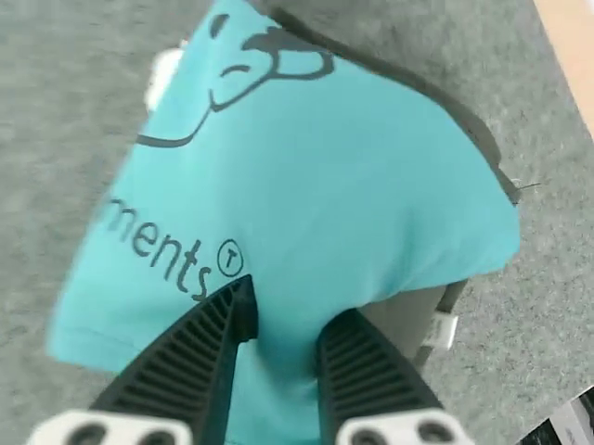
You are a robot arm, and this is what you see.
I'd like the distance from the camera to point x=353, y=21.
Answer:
266 mm
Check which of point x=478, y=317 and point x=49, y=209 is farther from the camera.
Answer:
point x=478, y=317
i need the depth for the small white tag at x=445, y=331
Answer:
281 mm
